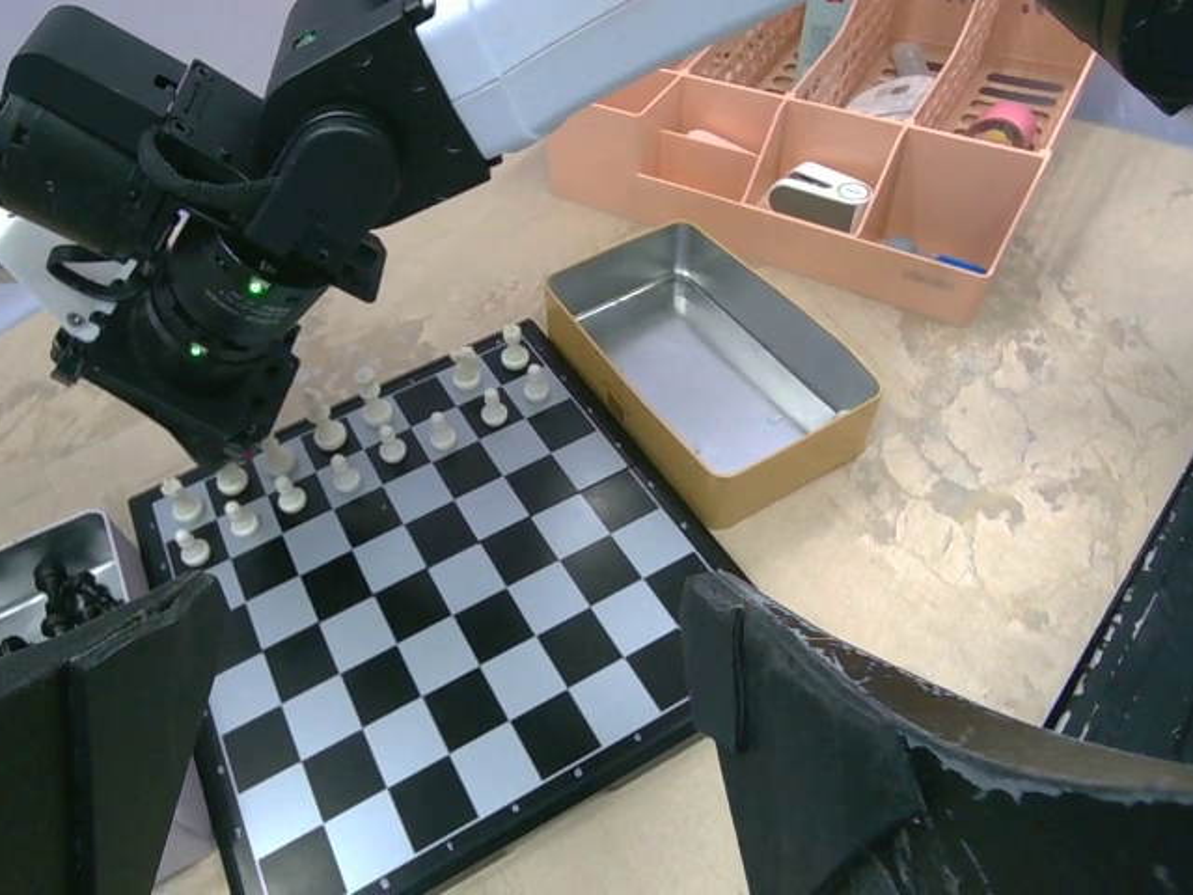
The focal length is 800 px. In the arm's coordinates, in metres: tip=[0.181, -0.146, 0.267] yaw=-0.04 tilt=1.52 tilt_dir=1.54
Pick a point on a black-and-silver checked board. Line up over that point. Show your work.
Black-and-silver checked board: pixel (450, 685)
Where the gripper would land: (560, 880)
Offset right in the picture: about -0.049 m
Offset up in the picture: about 0.086 m
Picture right, in the arm's axes = (cos(yaw), sin(yaw)) = (cos(-0.04), sin(-0.04)) = (0.999, -0.040)
Picture up, in the arm's axes = (-sin(yaw), cos(yaw)) = (0.040, 0.999)
Move = offset right * picture right + offset up * picture up = -0.049 * (0.999, -0.040) + 0.086 * (0.040, 0.999) = (-0.046, 0.088) m
Goal = tip + move = (0.181, -0.146) + (-0.046, 0.088) = (0.135, -0.058) m
Distance to move = sqrt((-0.046)^2 + 0.088^2) = 0.099 m
Lined up already (within 0.02 m)? 0.099 >= 0.02, so no
